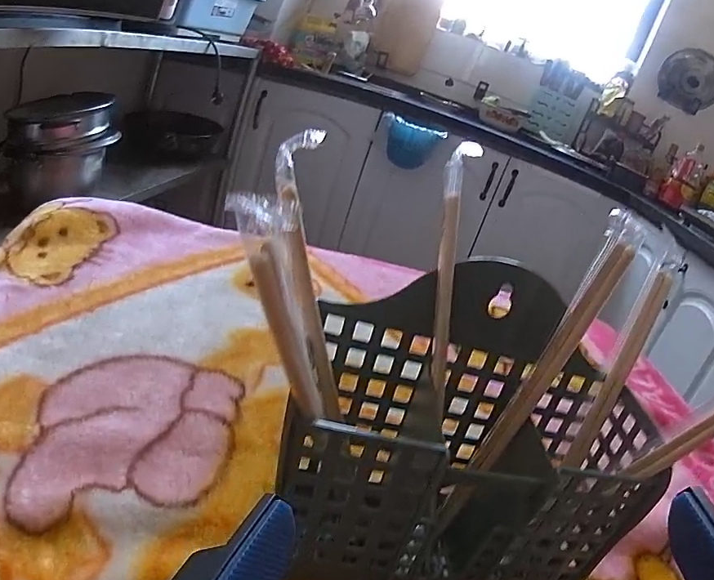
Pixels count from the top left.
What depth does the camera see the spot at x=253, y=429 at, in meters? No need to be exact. 0.32
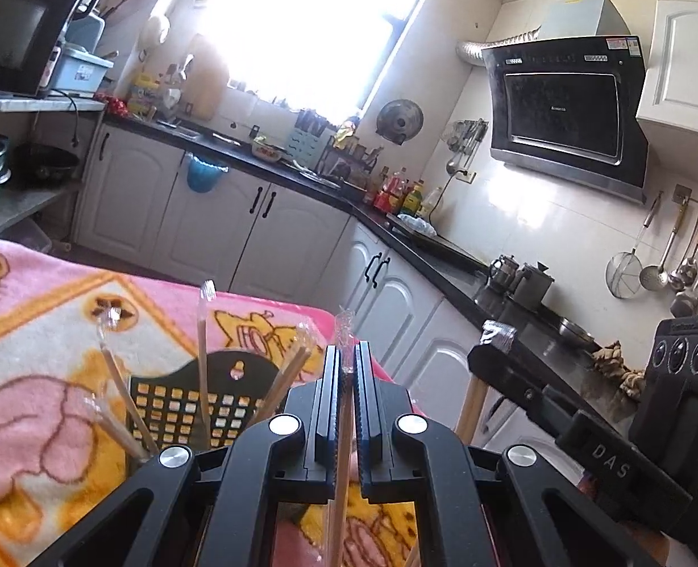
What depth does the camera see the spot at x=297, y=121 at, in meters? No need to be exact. 1.90
